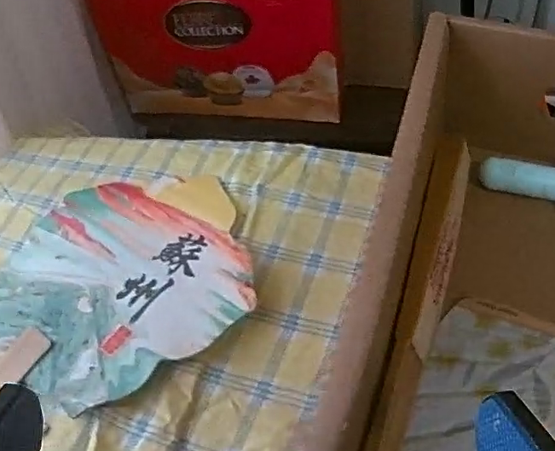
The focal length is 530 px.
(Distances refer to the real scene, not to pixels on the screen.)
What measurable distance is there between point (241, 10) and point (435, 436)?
531 mm

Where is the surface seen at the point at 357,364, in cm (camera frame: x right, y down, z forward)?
(2.7, 4.6, 16.8)

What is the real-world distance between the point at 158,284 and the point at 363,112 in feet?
1.574

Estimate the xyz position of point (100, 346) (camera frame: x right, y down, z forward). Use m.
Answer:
(-0.109, 0.074, 0.303)

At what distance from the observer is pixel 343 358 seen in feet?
0.559

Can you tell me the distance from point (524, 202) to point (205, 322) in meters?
0.236

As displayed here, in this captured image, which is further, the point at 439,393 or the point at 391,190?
the point at 439,393

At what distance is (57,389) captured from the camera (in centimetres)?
28.5

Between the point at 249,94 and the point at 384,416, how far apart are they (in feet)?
1.807

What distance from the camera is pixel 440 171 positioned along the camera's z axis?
0.333m

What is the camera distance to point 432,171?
331 millimetres

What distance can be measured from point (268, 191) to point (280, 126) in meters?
0.361

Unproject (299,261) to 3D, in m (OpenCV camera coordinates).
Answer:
(0.014, 0.023, 0.342)

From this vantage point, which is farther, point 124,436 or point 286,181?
point 286,181

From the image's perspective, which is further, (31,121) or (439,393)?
(31,121)

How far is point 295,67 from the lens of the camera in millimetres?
654

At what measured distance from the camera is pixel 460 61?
336 mm

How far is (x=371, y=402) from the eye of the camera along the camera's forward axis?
208 mm

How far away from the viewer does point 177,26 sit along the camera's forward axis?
638mm

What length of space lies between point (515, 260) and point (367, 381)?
0.185 meters

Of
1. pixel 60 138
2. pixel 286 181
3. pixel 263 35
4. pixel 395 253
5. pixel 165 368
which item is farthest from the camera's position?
pixel 263 35

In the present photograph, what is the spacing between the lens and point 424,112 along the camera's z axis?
9.88 inches

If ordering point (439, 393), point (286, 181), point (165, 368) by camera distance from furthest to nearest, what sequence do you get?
point (286, 181), point (165, 368), point (439, 393)
